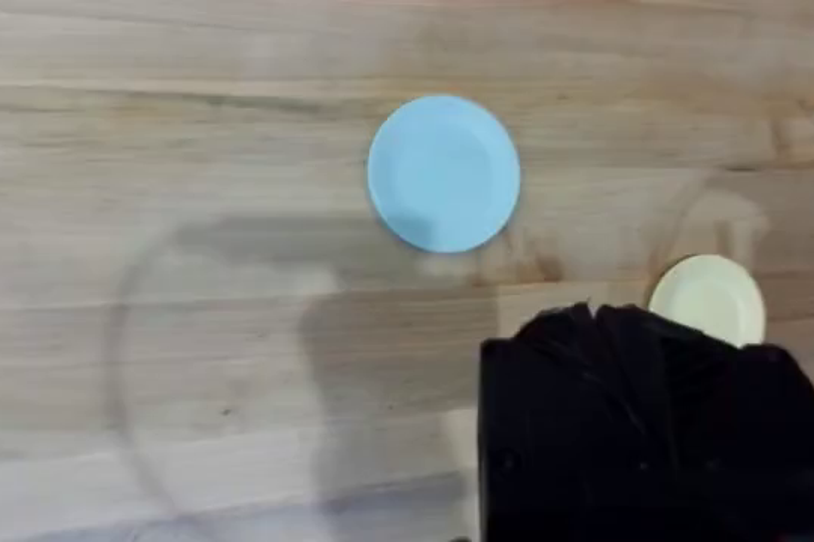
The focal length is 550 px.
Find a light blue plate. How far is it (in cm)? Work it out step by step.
Pixel: (443, 158)
Endpoints: (443, 97), (443, 252)
Span in pixels = 252 - 97 = 155 px
Real span: about 11.5 cm
Distance from the camera = focal length * real span / span in pixels = 550 * 11.5 / 155 = 40.8 cm
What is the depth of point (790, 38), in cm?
49.5
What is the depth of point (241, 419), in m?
0.374
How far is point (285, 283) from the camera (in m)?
0.382
